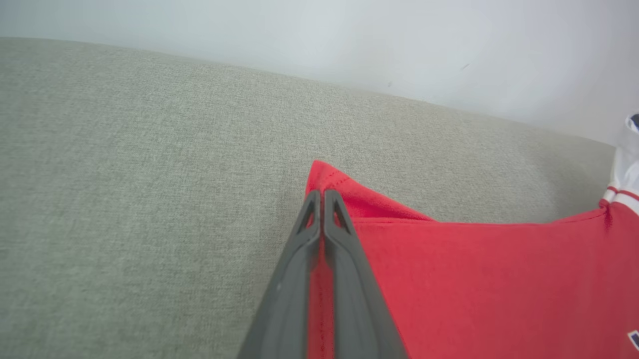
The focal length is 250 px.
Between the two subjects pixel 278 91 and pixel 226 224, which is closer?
pixel 226 224

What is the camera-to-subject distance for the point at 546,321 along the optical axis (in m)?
0.131

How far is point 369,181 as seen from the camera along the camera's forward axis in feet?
0.552

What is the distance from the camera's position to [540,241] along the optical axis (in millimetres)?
165

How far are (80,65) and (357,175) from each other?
22.9 centimetres

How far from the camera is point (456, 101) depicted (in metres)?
0.462

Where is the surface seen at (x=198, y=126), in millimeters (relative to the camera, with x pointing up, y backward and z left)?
(31, -165, 80)

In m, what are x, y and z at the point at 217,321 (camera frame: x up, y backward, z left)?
(-0.065, -0.104, 0.043)

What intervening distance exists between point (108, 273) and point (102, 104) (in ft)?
0.389

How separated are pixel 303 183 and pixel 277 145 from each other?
1.38 inches

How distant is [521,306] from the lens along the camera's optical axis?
133 mm

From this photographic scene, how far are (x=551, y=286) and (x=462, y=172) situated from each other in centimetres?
9.6

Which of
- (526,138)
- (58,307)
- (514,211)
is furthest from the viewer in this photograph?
(526,138)

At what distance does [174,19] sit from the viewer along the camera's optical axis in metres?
0.315

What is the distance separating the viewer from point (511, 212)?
0.186 m

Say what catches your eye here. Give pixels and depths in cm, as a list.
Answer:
- pale wall [349,35]: 35.1 cm

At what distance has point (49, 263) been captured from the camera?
0.332 ft

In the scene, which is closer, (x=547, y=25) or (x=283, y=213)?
(x=283, y=213)
